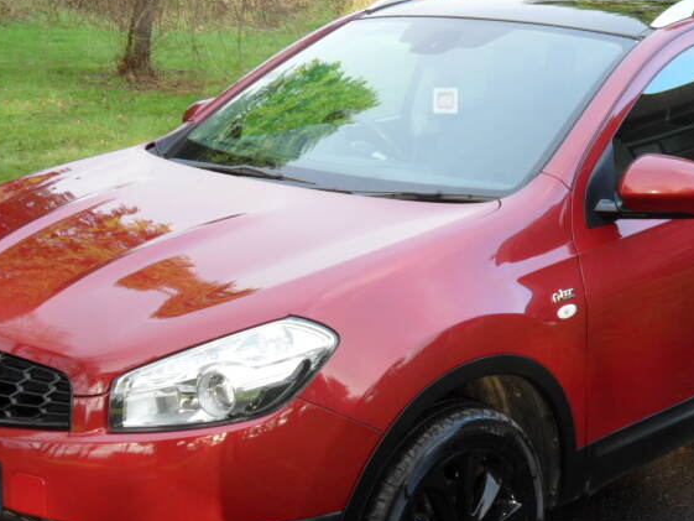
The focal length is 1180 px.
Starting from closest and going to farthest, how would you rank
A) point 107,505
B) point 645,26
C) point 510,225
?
point 107,505 < point 510,225 < point 645,26

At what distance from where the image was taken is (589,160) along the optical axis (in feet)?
11.4

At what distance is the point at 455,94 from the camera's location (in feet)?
12.8

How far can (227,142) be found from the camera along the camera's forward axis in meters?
4.18

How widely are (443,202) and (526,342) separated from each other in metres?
0.48

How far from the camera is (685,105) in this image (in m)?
3.85

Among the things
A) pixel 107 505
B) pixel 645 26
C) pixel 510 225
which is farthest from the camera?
pixel 645 26

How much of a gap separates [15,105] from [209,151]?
10.5 m

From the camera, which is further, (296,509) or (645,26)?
(645,26)

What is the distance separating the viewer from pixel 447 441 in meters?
2.98

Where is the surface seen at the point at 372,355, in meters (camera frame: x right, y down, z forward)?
(0.06, 0.23, 2.83)

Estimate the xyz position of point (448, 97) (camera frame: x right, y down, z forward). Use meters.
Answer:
(0.34, -0.54, 3.91)

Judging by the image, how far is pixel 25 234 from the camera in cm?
340

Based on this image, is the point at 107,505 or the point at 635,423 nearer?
the point at 107,505

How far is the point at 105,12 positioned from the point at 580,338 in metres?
13.2

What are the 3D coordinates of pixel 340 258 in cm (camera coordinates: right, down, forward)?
(-1, -1, 301)

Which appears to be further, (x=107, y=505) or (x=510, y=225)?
(x=510, y=225)

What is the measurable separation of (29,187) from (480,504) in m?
1.81

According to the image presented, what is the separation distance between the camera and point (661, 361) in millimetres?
3657

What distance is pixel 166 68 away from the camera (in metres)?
17.9

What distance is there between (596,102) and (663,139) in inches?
11.9

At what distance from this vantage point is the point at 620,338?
11.5ft

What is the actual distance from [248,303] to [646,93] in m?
1.59
